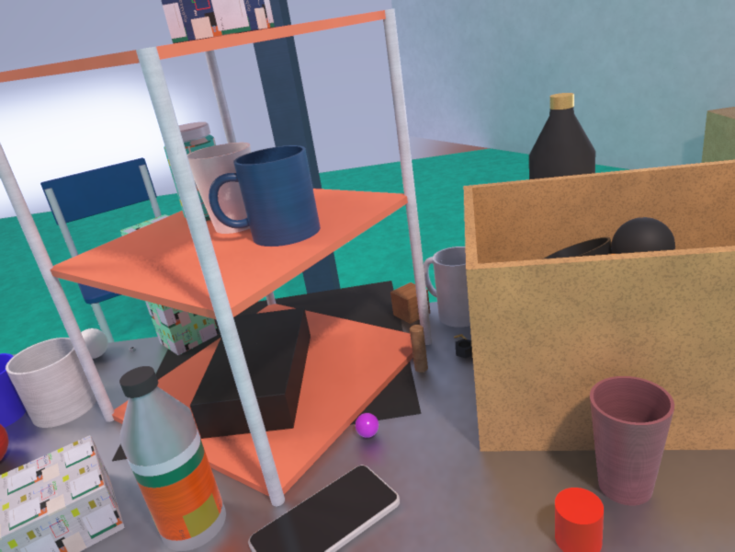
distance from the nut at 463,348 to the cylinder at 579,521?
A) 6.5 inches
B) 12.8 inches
B
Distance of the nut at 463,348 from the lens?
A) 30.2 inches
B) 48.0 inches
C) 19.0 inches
A
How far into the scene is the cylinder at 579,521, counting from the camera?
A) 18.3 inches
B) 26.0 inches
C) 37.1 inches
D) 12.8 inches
A
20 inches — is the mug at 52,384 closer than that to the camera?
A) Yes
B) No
B
